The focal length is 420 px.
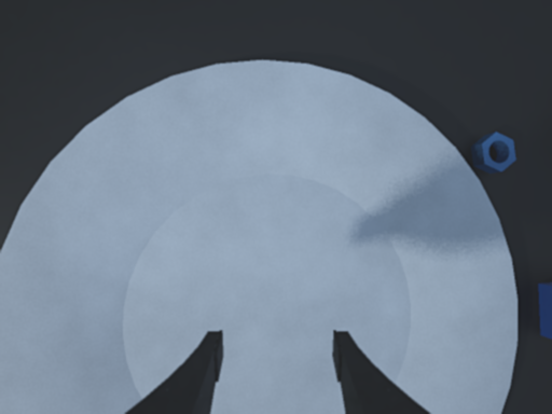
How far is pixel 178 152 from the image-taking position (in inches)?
8.01

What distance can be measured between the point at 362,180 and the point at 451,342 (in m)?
0.099

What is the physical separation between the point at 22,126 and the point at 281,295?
153 millimetres

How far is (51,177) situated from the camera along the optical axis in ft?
0.621

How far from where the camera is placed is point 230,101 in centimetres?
20.5

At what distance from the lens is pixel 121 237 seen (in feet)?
0.660

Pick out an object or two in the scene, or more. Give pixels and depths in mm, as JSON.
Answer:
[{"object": "nut", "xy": [501, 151], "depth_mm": 237}, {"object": "plate", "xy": [256, 251], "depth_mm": 215}]

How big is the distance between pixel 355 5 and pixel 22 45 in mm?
173

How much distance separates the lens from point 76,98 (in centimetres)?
20.7

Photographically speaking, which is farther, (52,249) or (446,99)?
(446,99)

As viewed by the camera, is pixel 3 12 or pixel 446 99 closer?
pixel 3 12

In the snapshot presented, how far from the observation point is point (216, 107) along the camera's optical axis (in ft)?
0.670

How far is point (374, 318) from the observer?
0.224 metres

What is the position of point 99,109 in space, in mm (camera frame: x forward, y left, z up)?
(208, 88, 49)

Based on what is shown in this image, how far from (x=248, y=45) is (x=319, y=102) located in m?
0.050

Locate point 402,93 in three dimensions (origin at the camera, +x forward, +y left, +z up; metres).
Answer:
(0.234, -0.071, 0.064)

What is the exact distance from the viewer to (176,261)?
208 millimetres

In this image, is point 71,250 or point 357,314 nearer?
point 71,250
